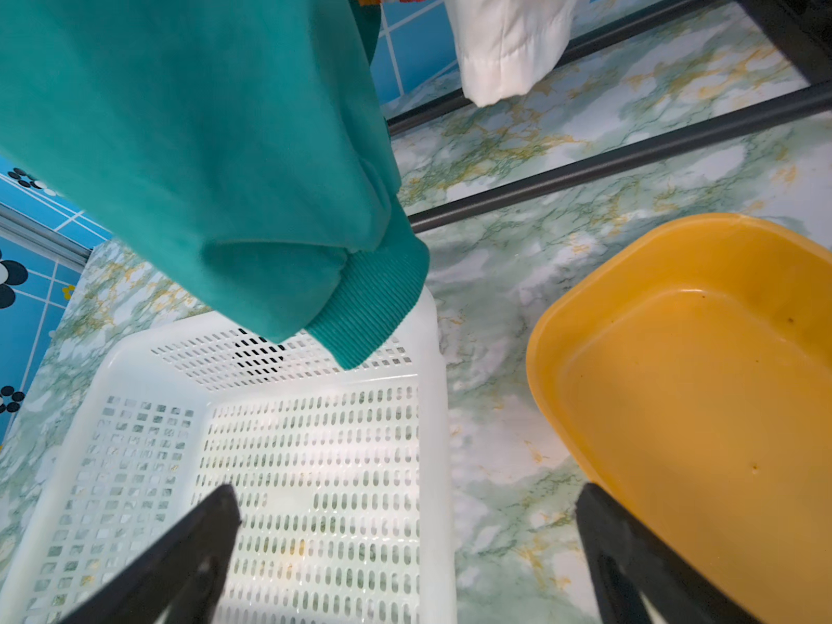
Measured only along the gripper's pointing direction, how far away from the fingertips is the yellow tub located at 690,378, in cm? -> 12.4
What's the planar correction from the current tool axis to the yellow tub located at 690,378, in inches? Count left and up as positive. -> [-7.3, -2.1]
